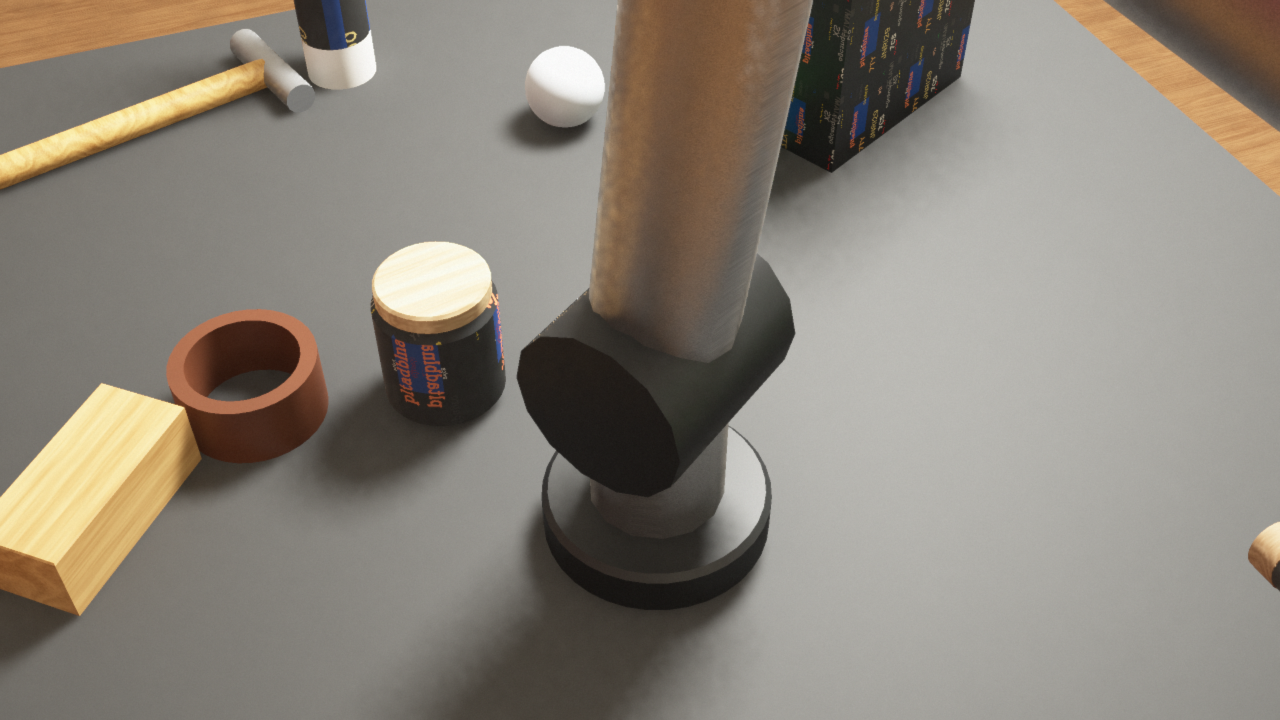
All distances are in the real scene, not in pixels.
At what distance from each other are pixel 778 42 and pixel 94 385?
607 mm

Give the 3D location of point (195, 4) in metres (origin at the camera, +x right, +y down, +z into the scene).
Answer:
(-0.784, -0.627, 2.479)

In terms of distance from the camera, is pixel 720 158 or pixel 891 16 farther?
pixel 891 16

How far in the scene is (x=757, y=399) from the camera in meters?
0.970

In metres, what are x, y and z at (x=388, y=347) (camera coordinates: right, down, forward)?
(-0.162, -0.008, 0.907)

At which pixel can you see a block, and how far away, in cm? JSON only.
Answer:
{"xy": [92, 496], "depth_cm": 84.3}

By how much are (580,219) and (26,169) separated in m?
0.449

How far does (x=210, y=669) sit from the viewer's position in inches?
32.20

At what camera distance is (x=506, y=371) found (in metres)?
0.989

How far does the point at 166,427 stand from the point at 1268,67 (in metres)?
0.672

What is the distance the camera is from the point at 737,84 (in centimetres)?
59.7

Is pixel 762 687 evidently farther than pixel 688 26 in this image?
Yes

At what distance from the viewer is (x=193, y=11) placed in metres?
2.462

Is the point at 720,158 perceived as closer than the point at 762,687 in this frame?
Yes

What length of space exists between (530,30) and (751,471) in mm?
592

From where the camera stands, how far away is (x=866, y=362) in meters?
0.995

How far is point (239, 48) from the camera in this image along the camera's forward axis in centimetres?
124.5

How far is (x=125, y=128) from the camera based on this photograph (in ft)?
3.821
